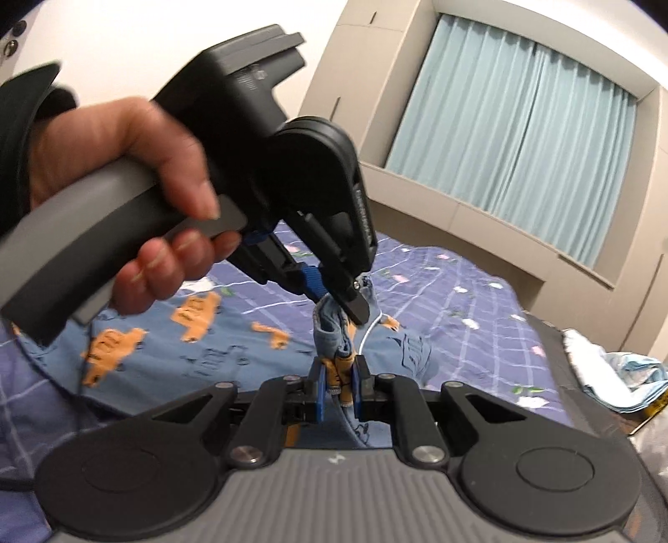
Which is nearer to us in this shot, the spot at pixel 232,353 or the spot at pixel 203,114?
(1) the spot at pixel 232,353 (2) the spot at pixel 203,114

2

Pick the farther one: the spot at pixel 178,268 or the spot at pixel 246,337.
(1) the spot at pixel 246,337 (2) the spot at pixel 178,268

1

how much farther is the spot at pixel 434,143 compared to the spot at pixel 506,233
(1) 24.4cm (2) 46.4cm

2

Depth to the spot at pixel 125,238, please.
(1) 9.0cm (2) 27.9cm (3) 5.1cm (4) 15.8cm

1

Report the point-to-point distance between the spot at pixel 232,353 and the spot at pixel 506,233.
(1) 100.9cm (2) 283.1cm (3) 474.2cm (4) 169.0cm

4

